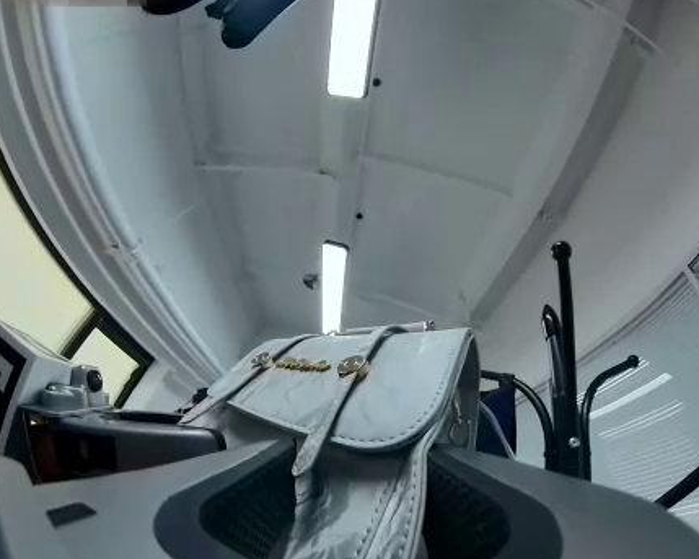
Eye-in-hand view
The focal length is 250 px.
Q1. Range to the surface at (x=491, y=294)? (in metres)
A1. 2.36

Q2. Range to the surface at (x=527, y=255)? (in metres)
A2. 1.97

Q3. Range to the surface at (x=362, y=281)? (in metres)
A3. 2.77

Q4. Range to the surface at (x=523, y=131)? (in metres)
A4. 1.39

